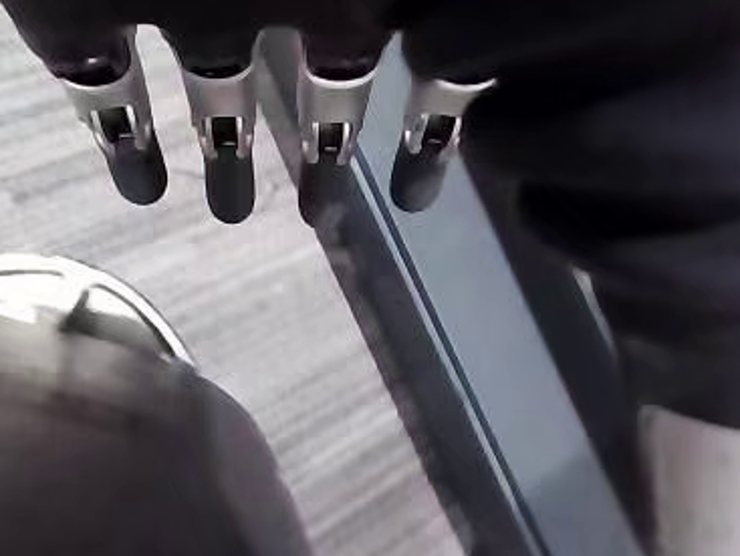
The z-distance from the camera to the surface at 607,492 is 60.7 centimeters.
The range from the camera to the surface at 404,436 is 68.7 centimeters.
The distance separating the surface at 83,176 and the surface at 410,319 is roughly 34.5 centimeters.
The straight-line distance between the surface at 148,260 and the surface at 404,436 is 33.7 centimeters.
Seen from the camera, the surface at 644,174 lies at a depth of 6.9 centimeters.
The camera sees the surface at 83,176 at a depth of 58.8 centimeters.
